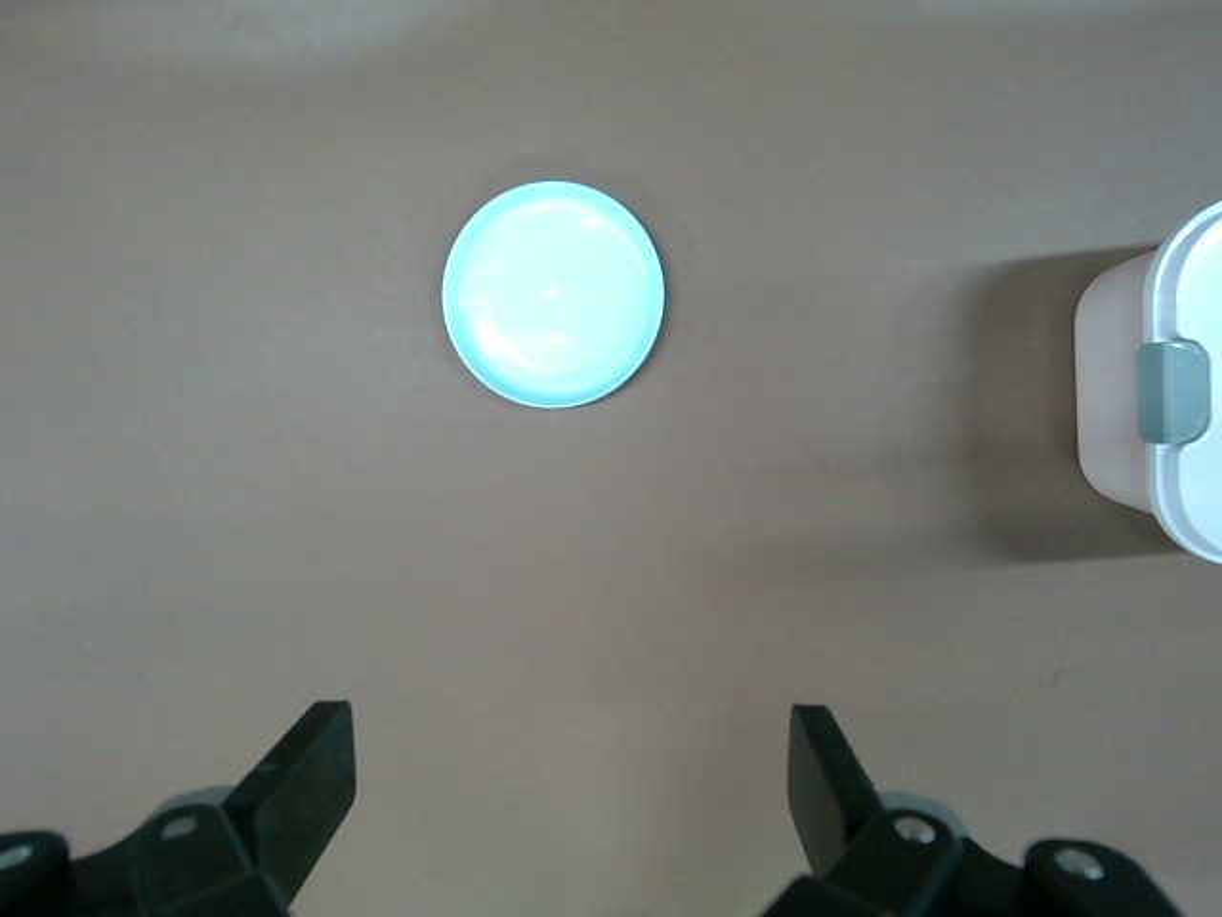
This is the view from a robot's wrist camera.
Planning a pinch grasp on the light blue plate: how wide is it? Around 184 mm across.
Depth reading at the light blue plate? That's 625 mm.
